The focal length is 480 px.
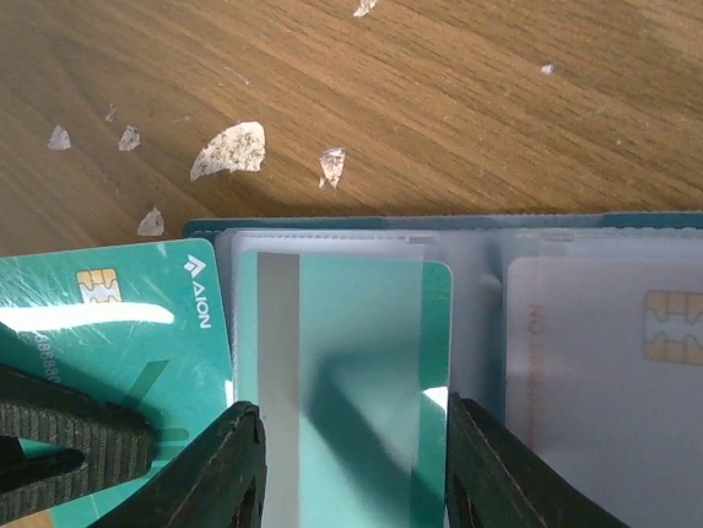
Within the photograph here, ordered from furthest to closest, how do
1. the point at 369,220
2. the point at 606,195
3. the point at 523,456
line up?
1. the point at 369,220
2. the point at 606,195
3. the point at 523,456

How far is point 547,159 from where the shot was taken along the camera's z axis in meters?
0.10

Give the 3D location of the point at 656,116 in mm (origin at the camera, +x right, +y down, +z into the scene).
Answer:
(56, -27, 87)

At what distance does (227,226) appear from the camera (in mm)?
127

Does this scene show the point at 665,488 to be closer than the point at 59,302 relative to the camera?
Yes

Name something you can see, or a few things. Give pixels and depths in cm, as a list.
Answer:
- white chip card [620,382]: 8.0 cm
- striped teal card [350,335]: 10.0 cm
- wooden table [472,76]: 10.1 cm
- teal chip card [104,322]: 10.9 cm

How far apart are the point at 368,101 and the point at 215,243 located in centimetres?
5.1

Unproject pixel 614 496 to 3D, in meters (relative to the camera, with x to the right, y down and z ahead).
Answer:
(0.045, 0.040, 0.081)

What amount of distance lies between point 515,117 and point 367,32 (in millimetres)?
40

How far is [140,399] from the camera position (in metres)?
0.12

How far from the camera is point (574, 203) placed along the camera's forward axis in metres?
0.09

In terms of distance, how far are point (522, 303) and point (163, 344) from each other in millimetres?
80

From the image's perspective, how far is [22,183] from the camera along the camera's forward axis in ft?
0.56

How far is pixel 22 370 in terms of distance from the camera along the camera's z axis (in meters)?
0.11

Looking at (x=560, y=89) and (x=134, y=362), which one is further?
(x=134, y=362)

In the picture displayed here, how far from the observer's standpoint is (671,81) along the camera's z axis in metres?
0.09

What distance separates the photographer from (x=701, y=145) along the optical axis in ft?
0.28

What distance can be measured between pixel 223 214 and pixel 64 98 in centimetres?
7.8
